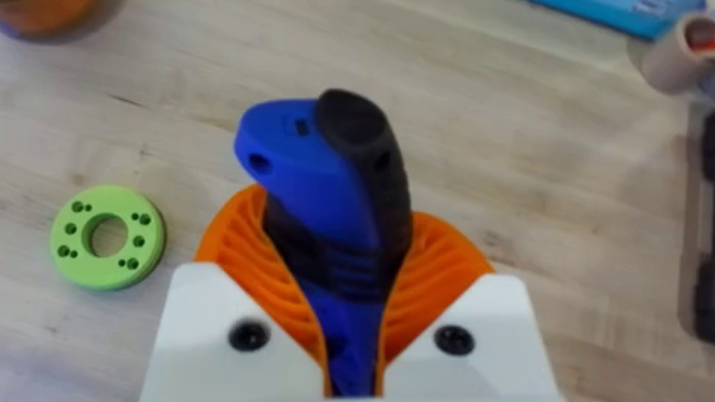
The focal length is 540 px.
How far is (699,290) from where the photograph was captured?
50.5 cm

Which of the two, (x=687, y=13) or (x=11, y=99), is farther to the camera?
(x=687, y=13)

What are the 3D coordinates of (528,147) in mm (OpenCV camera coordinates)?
(166, -52, 533)

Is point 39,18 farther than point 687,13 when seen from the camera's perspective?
No

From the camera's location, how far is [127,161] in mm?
480

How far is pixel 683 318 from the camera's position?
50.0 centimetres

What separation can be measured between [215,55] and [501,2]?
30.6cm

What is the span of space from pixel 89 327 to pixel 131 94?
21.4 cm

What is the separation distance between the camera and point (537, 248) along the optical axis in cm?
50.3

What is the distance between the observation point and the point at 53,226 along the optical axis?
43.7 cm

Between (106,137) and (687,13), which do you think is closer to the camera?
(106,137)

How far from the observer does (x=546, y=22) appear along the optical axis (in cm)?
57.9

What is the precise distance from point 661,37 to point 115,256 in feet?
1.827

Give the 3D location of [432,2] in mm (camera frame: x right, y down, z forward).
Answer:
(79, -210, 570)

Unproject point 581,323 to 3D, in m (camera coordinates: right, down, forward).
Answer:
(0.199, 0.109, 0.488)

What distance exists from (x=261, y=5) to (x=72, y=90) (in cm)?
20.1

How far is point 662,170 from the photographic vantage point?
54.3 centimetres

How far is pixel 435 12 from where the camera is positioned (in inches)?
22.30

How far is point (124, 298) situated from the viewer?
1.464 feet

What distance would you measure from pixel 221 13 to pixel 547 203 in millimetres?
370

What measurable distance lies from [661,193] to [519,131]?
5.85 inches
